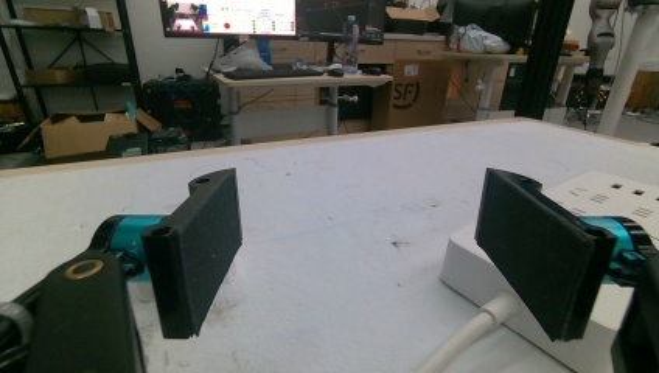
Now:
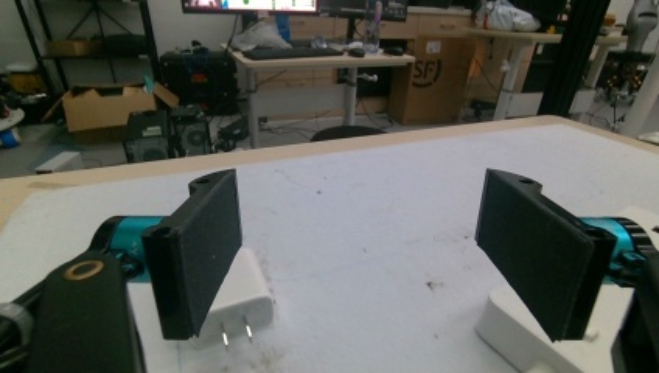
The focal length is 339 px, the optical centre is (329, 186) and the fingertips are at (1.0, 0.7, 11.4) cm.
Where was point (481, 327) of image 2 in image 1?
[444, 275]
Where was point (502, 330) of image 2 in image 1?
[464, 270]
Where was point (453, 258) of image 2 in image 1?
[420, 222]
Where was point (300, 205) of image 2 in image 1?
[267, 185]
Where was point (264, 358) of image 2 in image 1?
[216, 308]
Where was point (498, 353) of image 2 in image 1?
[460, 294]
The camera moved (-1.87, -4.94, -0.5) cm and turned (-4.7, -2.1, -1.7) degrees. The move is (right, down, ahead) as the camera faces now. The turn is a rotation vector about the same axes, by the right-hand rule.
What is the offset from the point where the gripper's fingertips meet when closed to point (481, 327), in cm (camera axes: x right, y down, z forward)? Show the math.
Match in image 1: (444, 275)
Lens distortion: small
With the camera's turn undone = (444, 275) rotated by (4.7, 2.1, 1.7) degrees = (453, 250)
Shift in y = 250 - 327 = -77 px
Pixels from centre = 250 - 186 = 64 px
Depth = (focal length * move down - pixels from centre * move ahead) / shift = (339 * (-4.94) - 64 * (-0.5)) / (-77) = (-1674.66 - (-32)) / (-77) = -1642.66 / (-77) = 21.3 cm
Right of the camera = (x - centre x) * depth / focal length = (481 - 329) * 21.3 / 339 = 9.6 cm
Down from the camera = (y - centre y) * depth / focal length = (327 - 186) * 21.3 / 339 = 8.9 cm
From the fingertips = (right, down, depth) - fingertips = (9.6, 8.9, 21.3) - (1.0, 0.7, 11.4) = (8.6, 8.2, 9.9) cm
Would the fingertips close on that exact spot? no
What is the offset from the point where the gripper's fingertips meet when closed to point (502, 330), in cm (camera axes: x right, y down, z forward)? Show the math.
Match in image 1: (464, 270)
Lens distortion: small
With the camera's turn undone = (464, 270) rotated by (4.7, 2.1, 1.7) degrees = (474, 246)
Shift in y = 246 - 330 = -84 px
Pixels from centre = 246 - 186 = 60 px
Depth = (focal length * move down - pixels from centre * move ahead) / shift = (339 * (-4.94) - 60 * (-0.5)) / (-84) = (-1674.66 - (-30)) / (-84) = -1644.66 / (-84) = 19.6 cm
Right of the camera: about 10.2 cm
Down from the camera: about 8.4 cm
From the fingertips = (right, down, depth) - fingertips = (10.2, 8.4, 19.6) - (1.0, 0.7, 11.4) = (9.2, 7.7, 8.2) cm
Would the fingertips close on that exact spot? no
